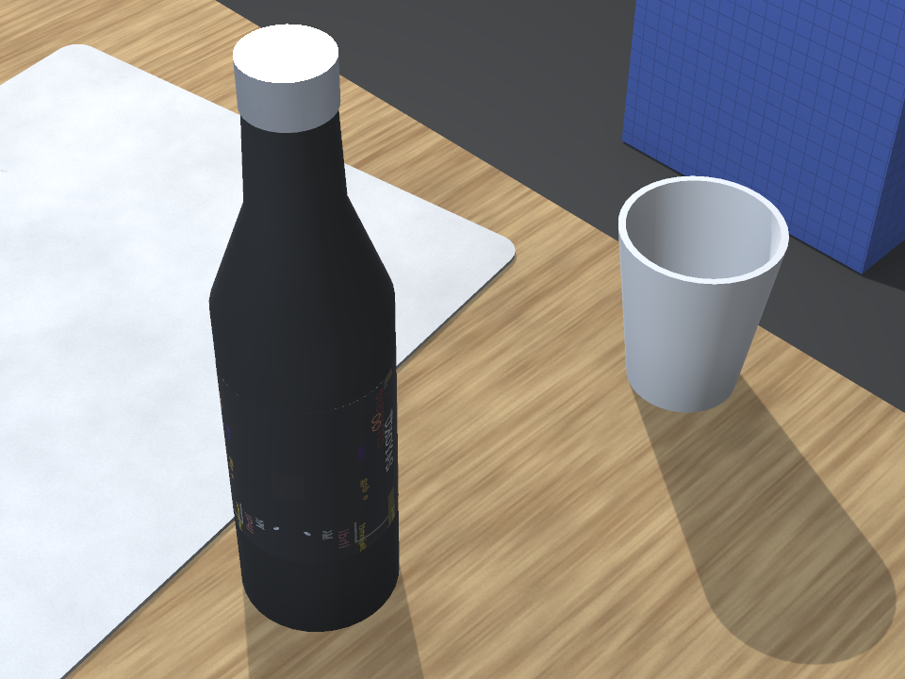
Q: In this picture, how far from the camera is the cup located at (x=689, y=315) (cm)?
A: about 63.7 cm
Q: The bottle located at (x=305, y=351) and the surface at (x=291, y=598): which is further from the camera?
A: the surface at (x=291, y=598)
Q: For the log: distance between the surface at (x=44, y=10) and the cup located at (x=689, y=315) (cm)?
A: about 45.1 cm
Q: How far away from the viewer does the surface at (x=762, y=41) sit (cm)?
A: about 187.5 cm
Q: Please verify whether the lens is less than 110 cm from the surface at (x=618, y=40). Return a boolean.
A: false
Q: How distant is the bottle located at (x=305, y=351) from the surface at (x=291, y=598) (cm)?
A: about 12.3 cm
Q: How far does the camera sit from the surface at (x=635, y=385) (cm)?
A: about 69.0 cm
